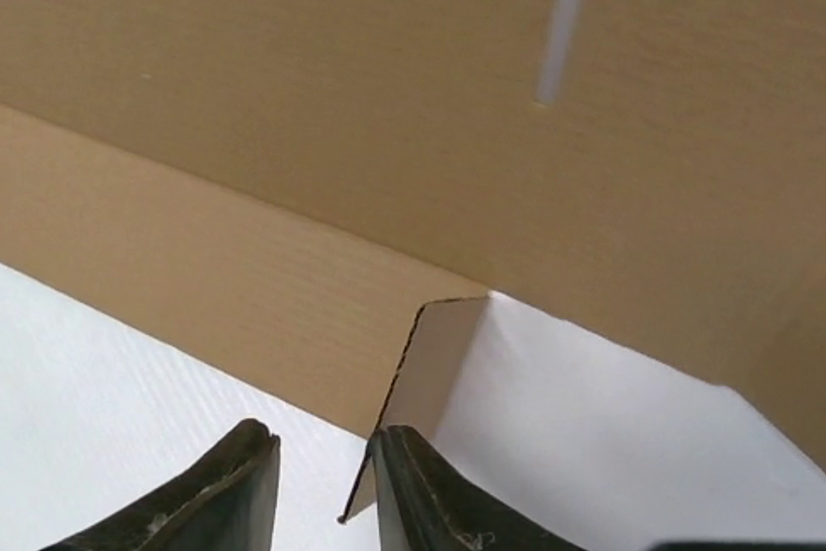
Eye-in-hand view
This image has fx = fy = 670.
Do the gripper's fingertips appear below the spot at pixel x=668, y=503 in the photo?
No.
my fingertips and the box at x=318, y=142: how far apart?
108 millimeters away.
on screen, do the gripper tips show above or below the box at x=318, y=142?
In the photo, the gripper tips are below the box at x=318, y=142.
